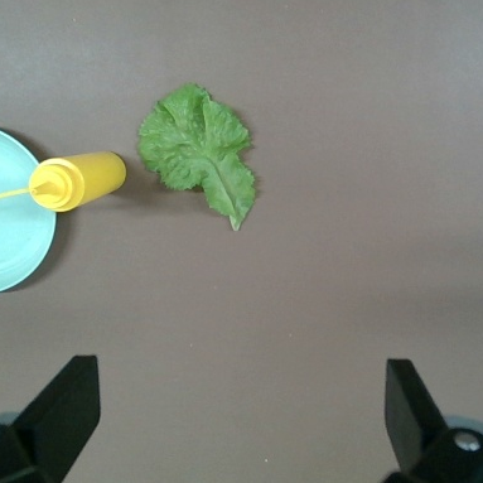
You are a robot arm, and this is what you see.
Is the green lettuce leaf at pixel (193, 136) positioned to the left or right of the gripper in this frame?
left

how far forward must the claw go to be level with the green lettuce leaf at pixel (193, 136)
398 mm

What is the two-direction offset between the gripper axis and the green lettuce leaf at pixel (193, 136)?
left by 82 mm, then up by 77 mm

